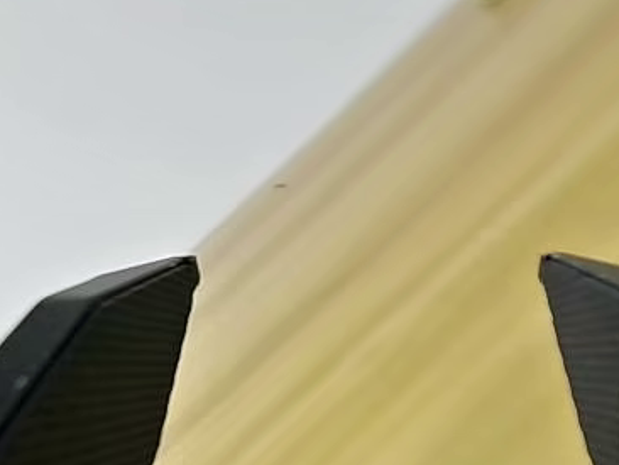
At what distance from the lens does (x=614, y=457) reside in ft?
0.237

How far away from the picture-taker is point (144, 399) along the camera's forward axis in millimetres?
83

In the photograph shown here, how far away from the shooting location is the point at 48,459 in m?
0.061

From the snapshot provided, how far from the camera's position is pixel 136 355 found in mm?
80

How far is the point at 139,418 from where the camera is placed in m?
0.081

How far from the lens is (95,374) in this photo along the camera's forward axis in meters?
0.069

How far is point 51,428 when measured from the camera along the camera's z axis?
0.061m

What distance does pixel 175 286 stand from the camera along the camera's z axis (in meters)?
0.093

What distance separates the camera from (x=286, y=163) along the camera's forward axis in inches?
20.85
